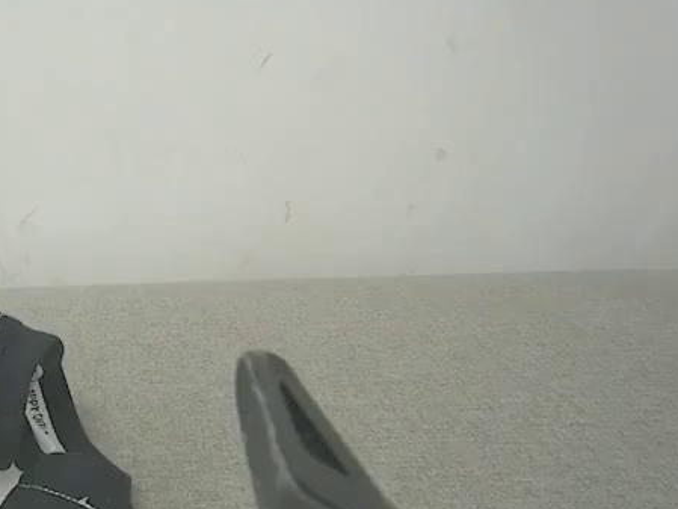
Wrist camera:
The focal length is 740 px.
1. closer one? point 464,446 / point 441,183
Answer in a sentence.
Of point 464,446 and point 441,183, the camera is closer to point 464,446.
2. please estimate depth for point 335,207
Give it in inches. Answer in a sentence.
Point 335,207 has a depth from the camera of 25.4 in.
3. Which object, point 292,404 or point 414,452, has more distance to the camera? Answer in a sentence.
Given point 292,404 and point 414,452, the farther one from the lens is point 414,452.
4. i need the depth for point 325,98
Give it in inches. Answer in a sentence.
The distance from the camera to point 325,98 comes out to 23.5 in.
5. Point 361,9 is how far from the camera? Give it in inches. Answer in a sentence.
From the lens, point 361,9 is about 22.6 in away.
